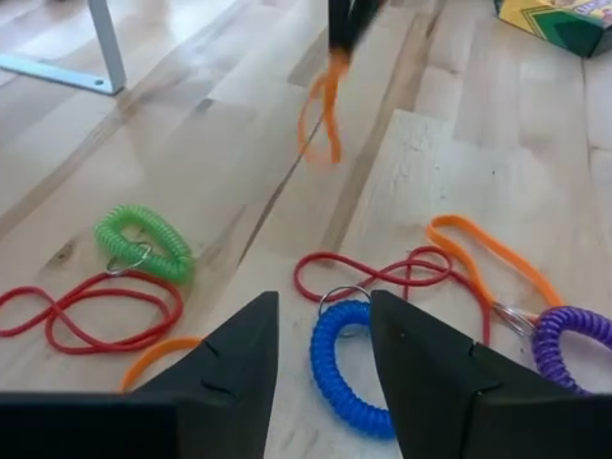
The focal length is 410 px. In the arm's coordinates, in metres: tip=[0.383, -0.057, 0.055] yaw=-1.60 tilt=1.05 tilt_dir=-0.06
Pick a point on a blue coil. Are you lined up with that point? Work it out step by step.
Blue coil: at (344, 364)
Where the gripper would land if lowered vertically: (306, 398)
Error right in the picture ≈ 0.017 m
Error up in the picture ≈ 0.014 m
Picture right, in the arm's axes = (cos(yaw), sin(yaw)) = (cos(-1.60), sin(-1.60)) = (-0.029, -1.000)
Picture up, in the arm's axes = (-sin(yaw), cos(yaw)) = (1.000, -0.029)
Move = error right × picture right + error up × picture up = 0.017 × (-0.029, -1.000) + 0.014 × (1.000, -0.029) = (0.014, -0.017) m
New position = tip + move = (0.383, -0.057) + (0.014, -0.017) = (0.397, -0.074) m
Distance to move = √(0.014² + (-0.017)²) = 0.022 m
Lined up (within 0.02 m)? 0.022 ≥ 0.02, so no
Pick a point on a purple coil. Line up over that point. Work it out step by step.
Purple coil: at (599, 351)
Where the gripper would land if lowered vertically: (306, 398)
Error right in the picture ≈ 0.130 m
Error up in the picture ≈ 0.021 m
Picture right, in the arm's axes = (cos(yaw), sin(yaw)) = (cos(-1.60), sin(-1.60)) = (-0.029, -1.000)
Picture up, in the arm's axes = (-sin(yaw), cos(yaw)) = (1.000, -0.029)
Move = error right × picture right + error up × picture up = 0.130 × (-0.029, -1.000) + 0.021 × (1.000, -0.029) = (0.017, -0.131) m
New position = tip + move = (0.383, -0.057) + (0.017, -0.131) = (0.400, -0.188) m
Distance to move = √(0.017² + (-0.131)²) = 0.132 m
Lined up already (within 0.02 m)? 0.132 ≥ 0.02, so no
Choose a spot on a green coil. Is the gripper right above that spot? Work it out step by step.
Green coil: at (144, 242)
Where the gripper would land if lowered vertically: (306, 398)
Error right in the picture ≈ -0.080 m
Error up in the picture ≈ 0.076 m
Picture right, in the arm's axes = (cos(yaw), sin(yaw)) = (cos(-1.60), sin(-1.60)) = (-0.029, -1.000)
Picture up, in the arm's axes = (-sin(yaw), cos(yaw)) = (1.000, -0.029)
Move = error right × picture right + error up × picture up = -0.080 × (-0.029, -1.000) + 0.076 × (1.000, -0.029) = (0.078, 0.078) m
New position = tip + move = (0.383, -0.057) + (0.078, 0.078) = (0.461, 0.021) m
Distance to move = √(0.078² + 0.078²) = 0.110 m
Lined up (within 0.02 m)? 0.110 ≥ 0.02, so no
